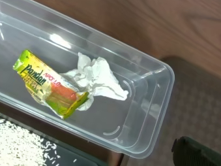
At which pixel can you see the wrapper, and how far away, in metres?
[46, 84], 0.330 metres

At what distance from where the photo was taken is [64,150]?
1.114 feet

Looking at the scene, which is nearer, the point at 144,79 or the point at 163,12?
the point at 144,79

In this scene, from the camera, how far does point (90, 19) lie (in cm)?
40.5

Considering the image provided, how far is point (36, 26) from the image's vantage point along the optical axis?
343 mm

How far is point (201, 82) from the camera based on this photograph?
1.452 feet

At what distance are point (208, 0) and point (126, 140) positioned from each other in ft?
1.197

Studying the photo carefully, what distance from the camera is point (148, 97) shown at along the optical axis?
34.0cm

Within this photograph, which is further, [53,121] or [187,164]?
[53,121]

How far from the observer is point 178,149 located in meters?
0.101

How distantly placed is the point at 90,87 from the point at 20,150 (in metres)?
0.148

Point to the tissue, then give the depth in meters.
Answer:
[99, 77], 0.341 meters

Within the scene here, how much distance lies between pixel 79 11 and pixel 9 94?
0.668 ft

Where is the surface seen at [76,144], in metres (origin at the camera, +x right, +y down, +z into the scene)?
(-0.057, 0.102, 0.350)

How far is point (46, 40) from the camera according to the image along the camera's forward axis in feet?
1.202

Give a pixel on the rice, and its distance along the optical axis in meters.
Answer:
(17, 159), 0.316 meters

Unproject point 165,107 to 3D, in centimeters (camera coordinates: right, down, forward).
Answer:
(7.1, 3.2, 29.4)

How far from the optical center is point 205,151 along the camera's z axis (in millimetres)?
84

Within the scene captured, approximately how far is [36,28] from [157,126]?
25.0cm
